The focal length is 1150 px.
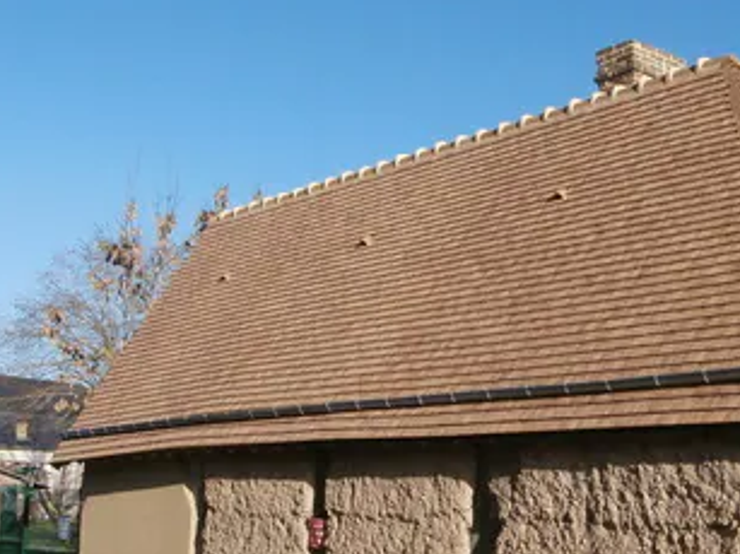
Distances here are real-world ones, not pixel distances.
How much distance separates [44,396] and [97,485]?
16021 millimetres

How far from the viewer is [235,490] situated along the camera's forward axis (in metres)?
13.2

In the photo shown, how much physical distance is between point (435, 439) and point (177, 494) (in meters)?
4.98

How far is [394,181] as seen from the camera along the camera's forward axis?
614 inches

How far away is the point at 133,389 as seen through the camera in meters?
16.3

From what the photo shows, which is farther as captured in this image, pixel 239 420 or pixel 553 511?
pixel 239 420

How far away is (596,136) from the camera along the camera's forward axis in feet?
41.1

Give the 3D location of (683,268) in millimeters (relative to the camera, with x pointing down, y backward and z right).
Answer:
(-79, -9567, 2664)

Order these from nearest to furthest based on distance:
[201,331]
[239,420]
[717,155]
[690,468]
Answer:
[690,468] < [717,155] < [239,420] < [201,331]

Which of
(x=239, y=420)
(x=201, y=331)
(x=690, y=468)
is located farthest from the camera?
(x=201, y=331)

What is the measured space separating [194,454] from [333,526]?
3011 mm

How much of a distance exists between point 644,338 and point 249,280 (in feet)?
27.4

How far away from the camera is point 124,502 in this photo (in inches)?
609

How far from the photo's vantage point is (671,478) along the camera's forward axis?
850cm

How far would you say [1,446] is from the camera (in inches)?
2204

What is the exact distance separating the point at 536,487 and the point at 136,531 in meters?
7.21

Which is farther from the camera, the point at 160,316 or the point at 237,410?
the point at 160,316

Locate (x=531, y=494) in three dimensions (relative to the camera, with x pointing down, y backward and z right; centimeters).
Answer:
(184, -954, 135)

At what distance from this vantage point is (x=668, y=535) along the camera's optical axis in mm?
8430

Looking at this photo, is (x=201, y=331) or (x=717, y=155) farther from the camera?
(x=201, y=331)

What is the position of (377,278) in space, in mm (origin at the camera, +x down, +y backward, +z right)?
(19, -13567, 100)

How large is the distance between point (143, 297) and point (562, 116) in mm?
20383

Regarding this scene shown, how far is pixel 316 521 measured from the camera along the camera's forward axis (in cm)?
1177
